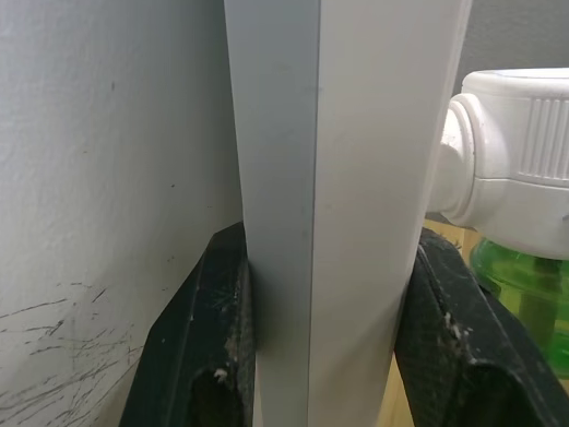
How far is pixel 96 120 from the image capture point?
0.253 ft

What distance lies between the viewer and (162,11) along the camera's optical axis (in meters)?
0.082

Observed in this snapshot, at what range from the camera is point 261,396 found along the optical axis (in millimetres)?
94

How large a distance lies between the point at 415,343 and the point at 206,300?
0.035m

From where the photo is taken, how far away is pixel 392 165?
2.40 inches

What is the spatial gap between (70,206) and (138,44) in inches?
1.30

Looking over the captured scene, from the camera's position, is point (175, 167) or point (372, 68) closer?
point (372, 68)

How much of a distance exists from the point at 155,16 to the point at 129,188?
3.4 centimetres

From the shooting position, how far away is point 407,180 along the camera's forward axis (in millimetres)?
63

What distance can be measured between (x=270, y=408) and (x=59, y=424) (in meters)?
0.042

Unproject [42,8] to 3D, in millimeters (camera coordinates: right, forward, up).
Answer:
(-38, 65, 32)

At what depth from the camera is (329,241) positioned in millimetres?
64

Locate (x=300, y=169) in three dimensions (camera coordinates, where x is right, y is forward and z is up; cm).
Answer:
(0.2, 6.0, 0.6)

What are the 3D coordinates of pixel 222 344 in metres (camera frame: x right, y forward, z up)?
(-0.009, 0.061, -0.018)

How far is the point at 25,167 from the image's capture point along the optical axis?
69mm

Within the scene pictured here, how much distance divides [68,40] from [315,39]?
0.044 m

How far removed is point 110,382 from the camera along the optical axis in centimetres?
9.7

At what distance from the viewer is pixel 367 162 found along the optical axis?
2.36 inches

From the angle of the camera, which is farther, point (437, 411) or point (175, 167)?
point (175, 167)

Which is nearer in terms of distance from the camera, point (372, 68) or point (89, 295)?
point (372, 68)

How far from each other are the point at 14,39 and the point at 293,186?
47 mm
